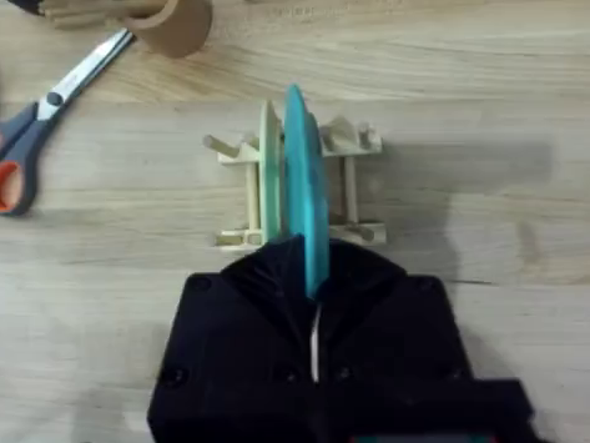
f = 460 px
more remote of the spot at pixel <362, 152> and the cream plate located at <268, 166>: The spot at pixel <362, 152>.
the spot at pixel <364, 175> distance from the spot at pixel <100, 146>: 222mm.
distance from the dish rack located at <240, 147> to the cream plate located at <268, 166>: 128mm.
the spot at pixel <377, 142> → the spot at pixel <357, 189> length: 39mm.
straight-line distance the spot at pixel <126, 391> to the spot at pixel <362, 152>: 272mm.
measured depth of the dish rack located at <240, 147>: 353mm.
